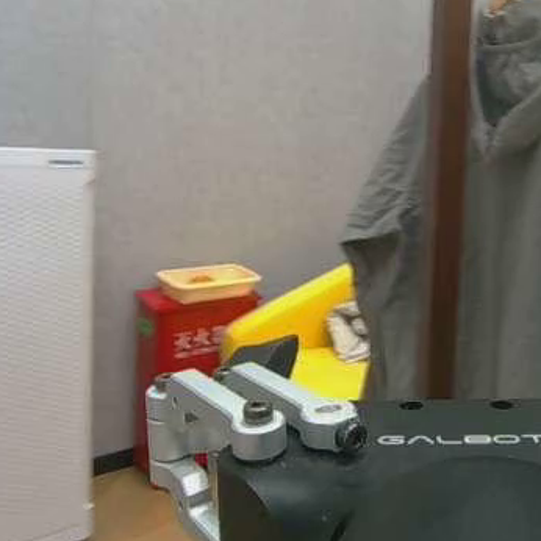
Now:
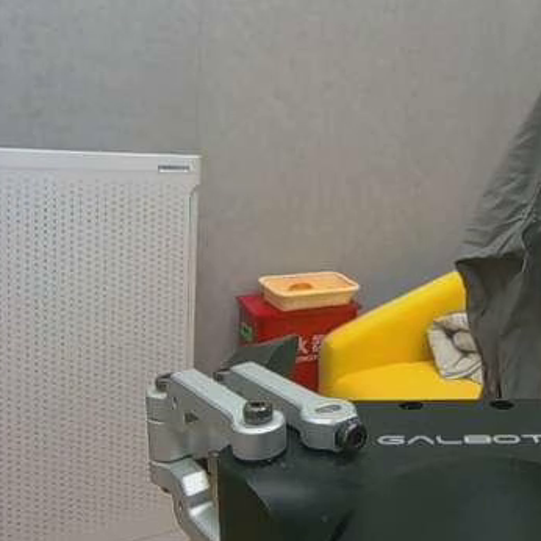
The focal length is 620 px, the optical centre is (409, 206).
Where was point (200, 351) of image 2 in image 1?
[98, 347]
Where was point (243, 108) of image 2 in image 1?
[137, 103]
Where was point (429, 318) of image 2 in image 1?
[328, 305]
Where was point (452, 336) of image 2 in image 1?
[351, 322]
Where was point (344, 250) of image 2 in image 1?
[244, 243]
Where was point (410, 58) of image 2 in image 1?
[307, 55]
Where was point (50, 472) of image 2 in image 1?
out of view
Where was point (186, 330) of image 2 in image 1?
[83, 324]
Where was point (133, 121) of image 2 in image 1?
[20, 115]
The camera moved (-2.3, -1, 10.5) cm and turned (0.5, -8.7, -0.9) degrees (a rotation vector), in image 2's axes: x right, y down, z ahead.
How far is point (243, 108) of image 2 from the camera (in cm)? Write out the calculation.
Match in image 1: (137, 103)
Lens distortion: small
With the camera's turn undone = (137, 103) rotated by (-0.5, 8.7, 0.9) degrees = (245, 110)
Shift in x = 245 - 243 = 2 px, too small to triangulate
Depth ~ 193.7 cm
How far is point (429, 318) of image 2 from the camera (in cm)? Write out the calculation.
Match in image 1: (328, 305)
Lens distortion: small
With the camera's turn undone = (328, 305) rotated by (-0.5, 8.7, 0.9) degrees = (421, 309)
Shift in y = 309 - 318 = -9 px, too small to triangulate
Depth ~ 200.6 cm
